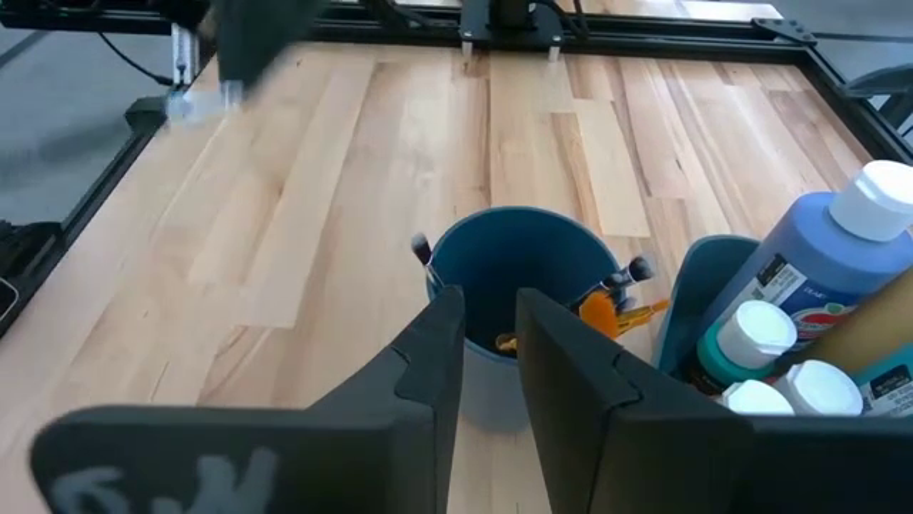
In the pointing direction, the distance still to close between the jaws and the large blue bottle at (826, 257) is 3 in.
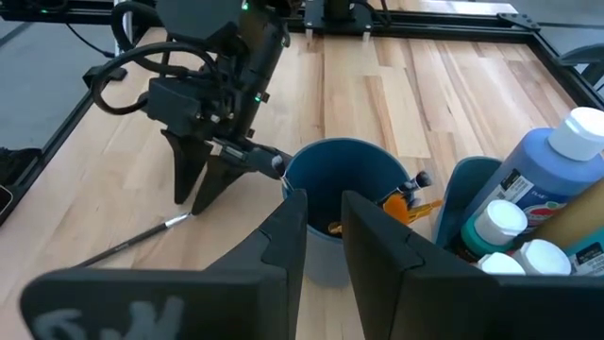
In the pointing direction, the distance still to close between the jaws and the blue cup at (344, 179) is 5 in.
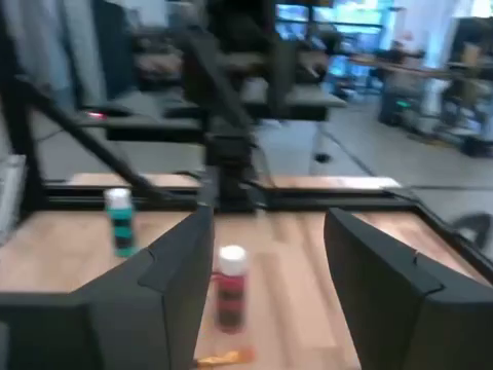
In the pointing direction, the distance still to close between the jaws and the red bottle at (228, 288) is 7 in.
